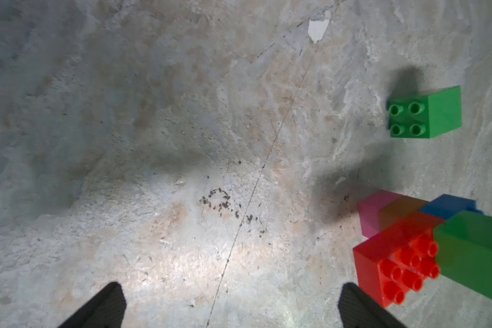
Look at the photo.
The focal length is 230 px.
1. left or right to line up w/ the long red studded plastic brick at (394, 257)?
right
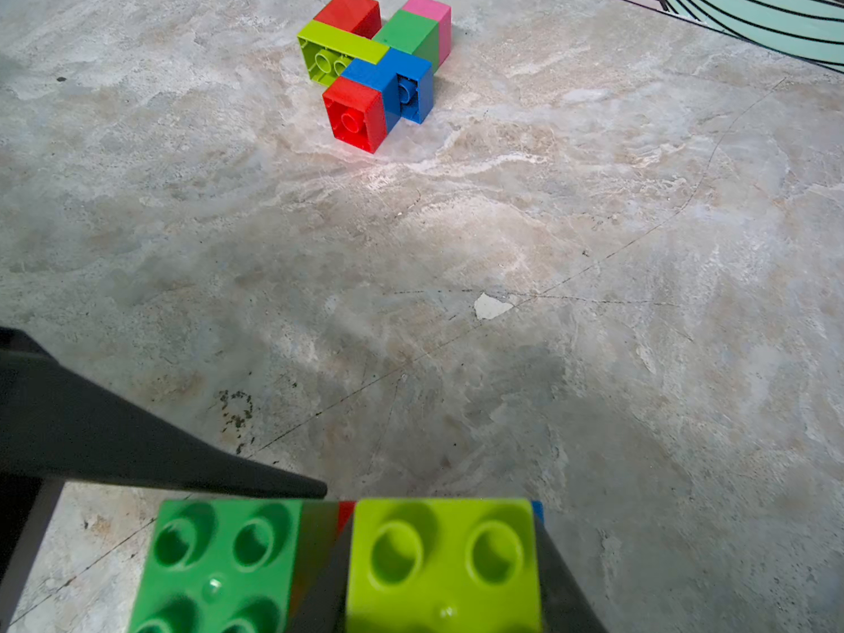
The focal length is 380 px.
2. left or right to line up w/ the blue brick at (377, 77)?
left
